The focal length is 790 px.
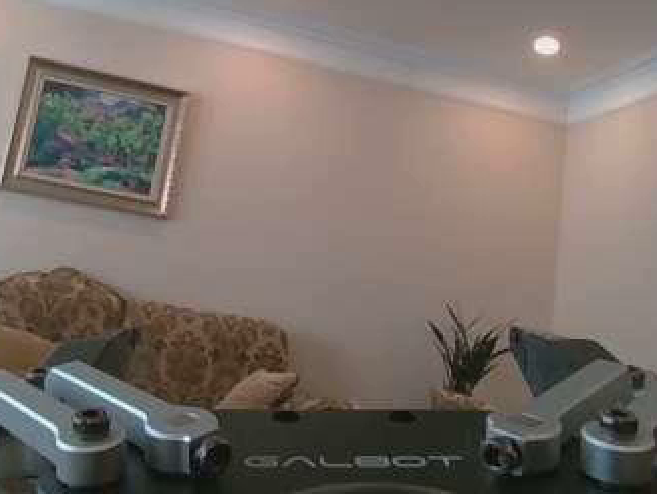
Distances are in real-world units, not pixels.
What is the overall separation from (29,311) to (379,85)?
6.974 feet

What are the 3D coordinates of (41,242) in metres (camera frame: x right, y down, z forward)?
(-1.318, -0.019, 3.584)

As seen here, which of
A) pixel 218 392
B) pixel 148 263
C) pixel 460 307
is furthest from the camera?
pixel 460 307

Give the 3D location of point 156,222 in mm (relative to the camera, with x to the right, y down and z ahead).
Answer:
(-824, -118, 3763)

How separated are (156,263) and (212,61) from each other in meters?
1.055

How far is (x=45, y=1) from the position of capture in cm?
366.6

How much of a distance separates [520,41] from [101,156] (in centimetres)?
216.7

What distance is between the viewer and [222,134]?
153.95 inches

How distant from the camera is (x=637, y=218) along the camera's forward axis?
392.2cm

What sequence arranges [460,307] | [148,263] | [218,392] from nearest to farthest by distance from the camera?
[218,392] → [148,263] → [460,307]

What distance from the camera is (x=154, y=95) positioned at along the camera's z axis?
3782 millimetres

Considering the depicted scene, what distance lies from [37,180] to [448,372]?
2243 millimetres

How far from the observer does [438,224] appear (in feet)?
13.986

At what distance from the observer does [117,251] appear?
3.693 m

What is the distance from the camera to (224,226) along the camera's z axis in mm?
3873

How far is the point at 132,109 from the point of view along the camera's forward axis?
12.278ft

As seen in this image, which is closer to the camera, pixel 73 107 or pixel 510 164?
pixel 73 107

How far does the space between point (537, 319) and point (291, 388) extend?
5.170 ft

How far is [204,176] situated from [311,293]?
0.787 m

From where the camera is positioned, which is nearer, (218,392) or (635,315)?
(218,392)

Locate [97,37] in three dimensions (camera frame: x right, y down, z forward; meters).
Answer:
(-1.130, -1.027, 3.740)

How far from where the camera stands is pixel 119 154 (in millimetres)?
3717

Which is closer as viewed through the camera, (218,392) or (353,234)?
(218,392)
